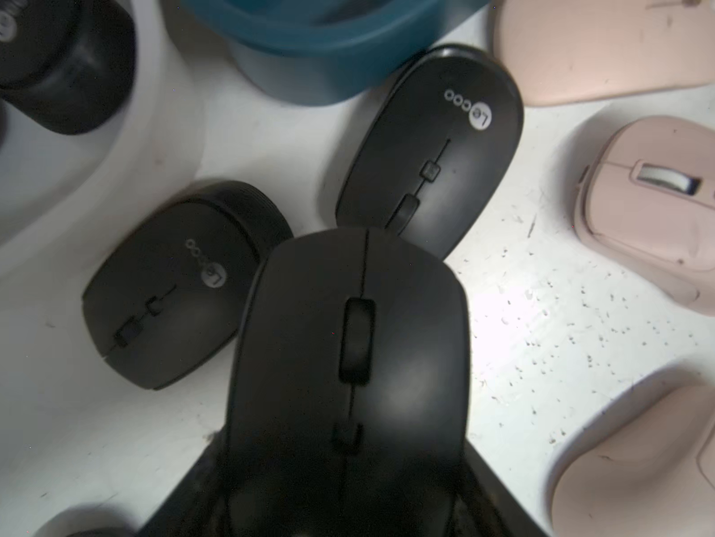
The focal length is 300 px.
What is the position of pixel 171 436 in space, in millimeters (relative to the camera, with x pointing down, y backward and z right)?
(77, -143, -92)

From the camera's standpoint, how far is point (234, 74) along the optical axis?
13.6 cm

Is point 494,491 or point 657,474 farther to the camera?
point 657,474

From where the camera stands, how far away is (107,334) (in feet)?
0.390

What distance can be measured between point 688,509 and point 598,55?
0.178 m

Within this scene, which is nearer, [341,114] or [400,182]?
[400,182]

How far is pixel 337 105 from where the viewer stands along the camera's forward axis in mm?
142

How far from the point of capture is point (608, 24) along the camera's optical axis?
13.0cm

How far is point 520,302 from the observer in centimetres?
15.8

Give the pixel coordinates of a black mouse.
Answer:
[348,372]

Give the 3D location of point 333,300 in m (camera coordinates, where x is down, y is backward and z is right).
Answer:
(0.007, -0.069, -0.006)

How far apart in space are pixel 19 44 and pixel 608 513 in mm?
295

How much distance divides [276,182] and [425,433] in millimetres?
116

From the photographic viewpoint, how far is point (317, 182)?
14.3cm

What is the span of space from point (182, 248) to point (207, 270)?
12 mm

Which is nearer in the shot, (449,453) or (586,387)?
(449,453)

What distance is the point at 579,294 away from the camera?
0.161m

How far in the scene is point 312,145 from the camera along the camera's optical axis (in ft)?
0.465
